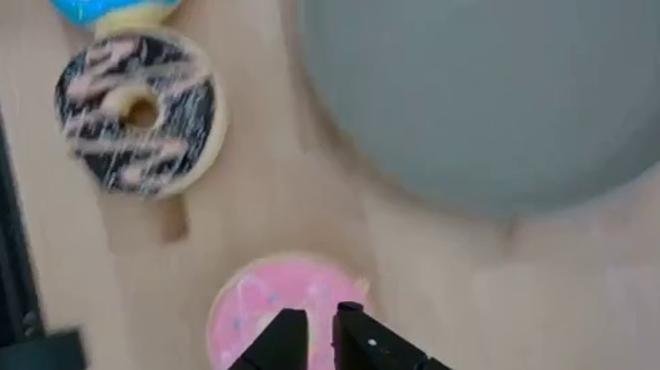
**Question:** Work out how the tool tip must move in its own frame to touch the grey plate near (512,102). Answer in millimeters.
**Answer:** Right: 105 mm / up: 46 mm / forward: 129 mm

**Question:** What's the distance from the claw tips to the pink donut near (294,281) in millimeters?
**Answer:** 100 mm

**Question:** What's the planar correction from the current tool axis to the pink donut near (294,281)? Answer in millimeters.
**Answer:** Left: 3 mm / down: 35 mm

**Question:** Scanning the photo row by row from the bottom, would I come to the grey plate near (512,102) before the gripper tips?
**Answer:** No

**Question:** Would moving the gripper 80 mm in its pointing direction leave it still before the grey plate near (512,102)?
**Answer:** Yes

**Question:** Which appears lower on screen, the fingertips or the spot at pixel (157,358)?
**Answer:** The spot at pixel (157,358)

